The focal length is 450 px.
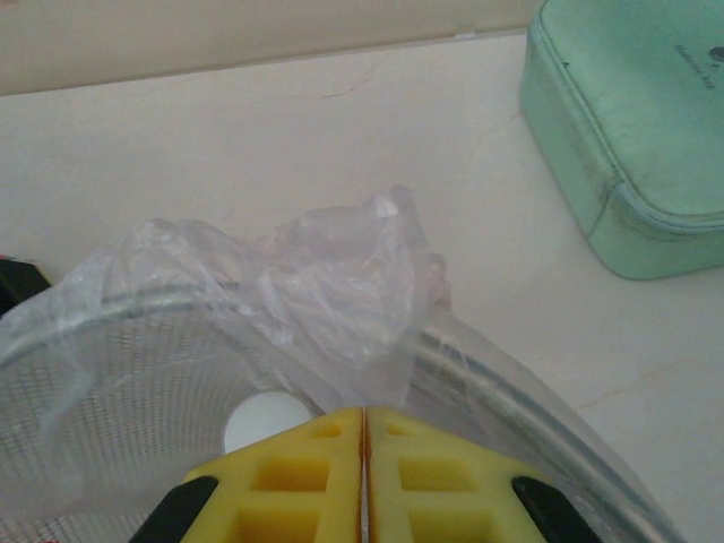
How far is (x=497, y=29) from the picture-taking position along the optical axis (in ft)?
1.737

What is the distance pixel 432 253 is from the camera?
1.342ft

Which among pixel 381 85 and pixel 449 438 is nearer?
pixel 449 438

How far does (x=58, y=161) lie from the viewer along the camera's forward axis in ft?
1.935

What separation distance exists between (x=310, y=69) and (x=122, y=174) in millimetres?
268

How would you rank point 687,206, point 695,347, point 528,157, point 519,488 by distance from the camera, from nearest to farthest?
point 519,488, point 687,206, point 695,347, point 528,157

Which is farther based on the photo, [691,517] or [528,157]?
[528,157]

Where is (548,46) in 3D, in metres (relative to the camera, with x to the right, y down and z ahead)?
(0.159, -0.189, 0.371)

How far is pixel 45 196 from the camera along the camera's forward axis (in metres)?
0.567

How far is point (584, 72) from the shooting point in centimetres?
34.9

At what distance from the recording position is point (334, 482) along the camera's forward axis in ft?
0.209

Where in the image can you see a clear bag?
[341,266]

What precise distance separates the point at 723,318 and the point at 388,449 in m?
0.380

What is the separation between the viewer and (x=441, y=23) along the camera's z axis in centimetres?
53.2

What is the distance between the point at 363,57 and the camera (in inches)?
21.21

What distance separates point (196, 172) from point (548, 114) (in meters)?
0.384

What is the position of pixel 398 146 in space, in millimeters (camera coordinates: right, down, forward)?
(41, -133, 472)

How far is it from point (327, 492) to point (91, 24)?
71.8cm
